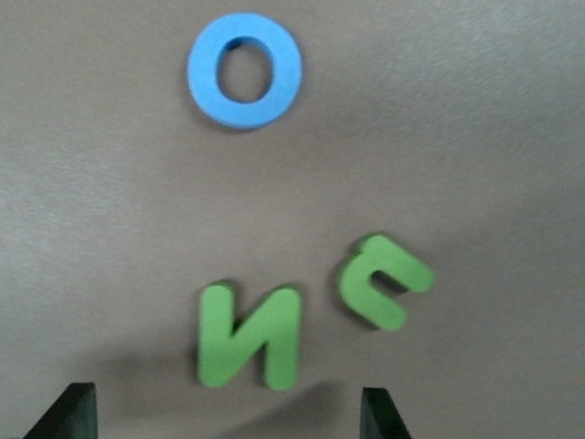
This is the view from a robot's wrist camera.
In the comparison of the blue round letter at (234, 29) and the green letter at (225, 349), the gripper's nearest is the green letter.
